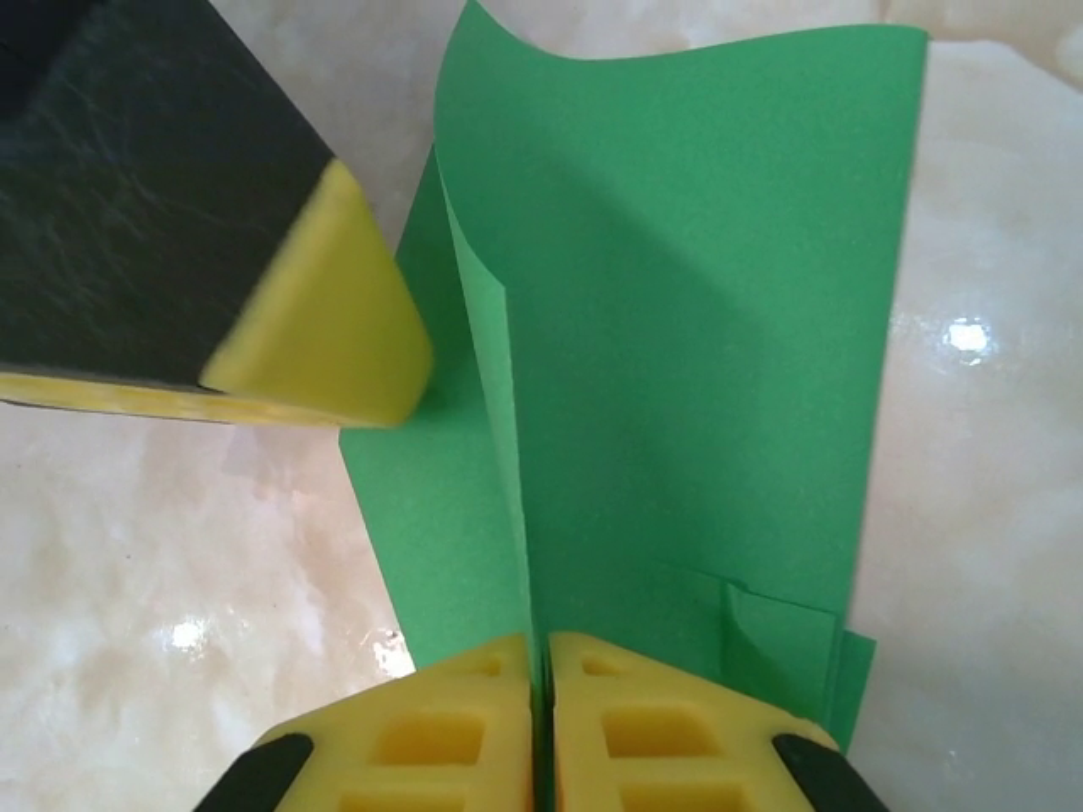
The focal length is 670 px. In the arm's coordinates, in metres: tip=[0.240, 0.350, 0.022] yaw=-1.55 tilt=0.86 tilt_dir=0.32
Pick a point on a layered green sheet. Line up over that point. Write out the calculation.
Layered green sheet: pixel (648, 254)
Spot straight below the gripper: (574, 664)
Error right in the picture ≈ 0.017 m
Error up in the picture ≈ 0.069 m
Picture right, in the arm's axes = (cos(yaw), sin(yaw)) = (cos(-1.55), sin(-1.55)) = (0.021, -1.000)
Picture up, in the arm's axes = (-sin(yaw), cos(yaw)) = (1.000, 0.021)
Move = error right · picture right + error up · picture up = 0.017 · (0.021, -1.000) + 0.069 · (1.000, 0.021) = (0.069, -0.016) m
Goal = tip + move = (0.240, 0.350) + (0.069, -0.016) = (0.309, 0.334) m
Length of the move = √(0.069² + (-0.016)²) = 0.071 m
Lined up to begin with (within 0.02 m)? 0.071 ≥ 0.02, so no
